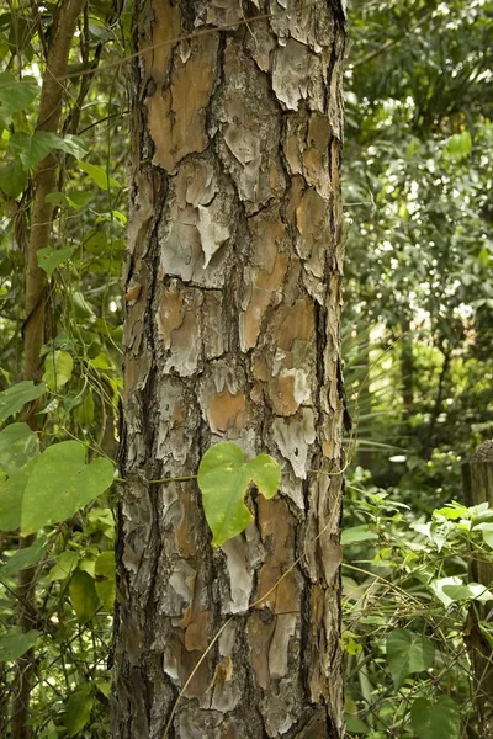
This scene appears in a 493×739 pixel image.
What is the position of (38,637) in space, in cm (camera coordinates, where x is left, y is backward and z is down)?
(35, -141, 46)

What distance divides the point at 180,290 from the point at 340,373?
9.6 inches

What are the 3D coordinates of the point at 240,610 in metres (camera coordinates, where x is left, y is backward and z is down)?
(0.01, -0.99, 0.29)

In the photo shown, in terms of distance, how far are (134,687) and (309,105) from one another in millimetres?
766

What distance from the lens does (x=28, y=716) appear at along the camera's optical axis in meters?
1.52

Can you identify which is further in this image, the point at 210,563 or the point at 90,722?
the point at 90,722

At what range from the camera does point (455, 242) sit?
3920 mm

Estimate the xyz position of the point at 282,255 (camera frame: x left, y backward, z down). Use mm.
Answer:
(-45, -1020, -141)

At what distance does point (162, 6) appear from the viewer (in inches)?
41.1

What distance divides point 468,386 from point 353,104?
1990mm

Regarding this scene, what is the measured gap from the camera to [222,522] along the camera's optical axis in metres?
0.87

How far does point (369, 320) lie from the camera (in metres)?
3.99

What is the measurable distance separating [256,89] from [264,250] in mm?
198

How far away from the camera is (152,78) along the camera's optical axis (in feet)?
3.47

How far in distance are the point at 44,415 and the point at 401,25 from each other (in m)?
3.57

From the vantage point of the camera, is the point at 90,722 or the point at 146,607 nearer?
the point at 146,607

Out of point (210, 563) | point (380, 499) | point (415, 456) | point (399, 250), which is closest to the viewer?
point (210, 563)

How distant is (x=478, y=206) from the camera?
4.28 meters

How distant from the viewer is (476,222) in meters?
4.04

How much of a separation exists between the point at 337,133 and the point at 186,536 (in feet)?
1.82

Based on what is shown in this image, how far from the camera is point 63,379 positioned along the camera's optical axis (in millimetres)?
1354

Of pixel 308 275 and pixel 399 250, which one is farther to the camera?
pixel 399 250

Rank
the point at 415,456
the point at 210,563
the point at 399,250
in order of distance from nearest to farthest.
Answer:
the point at 210,563 < the point at 399,250 < the point at 415,456
